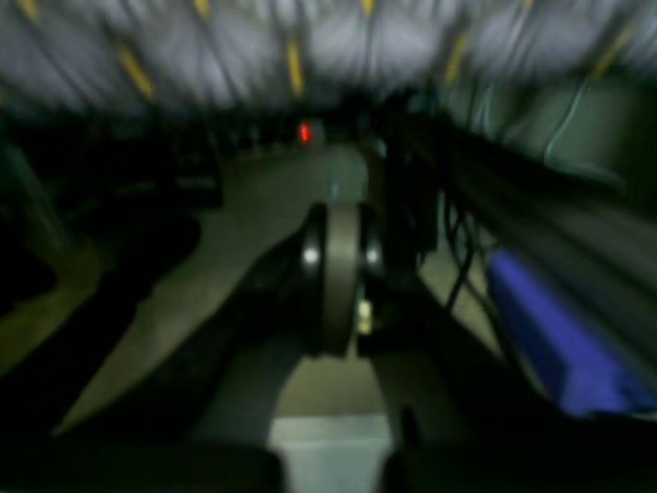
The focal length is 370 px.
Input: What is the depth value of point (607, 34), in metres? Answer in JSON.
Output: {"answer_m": 0.089}
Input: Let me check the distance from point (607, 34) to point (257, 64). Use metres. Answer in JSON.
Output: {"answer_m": 0.085}
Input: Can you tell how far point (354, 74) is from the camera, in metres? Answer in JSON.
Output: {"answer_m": 0.093}
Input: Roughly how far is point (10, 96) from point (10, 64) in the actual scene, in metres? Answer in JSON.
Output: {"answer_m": 0.008}
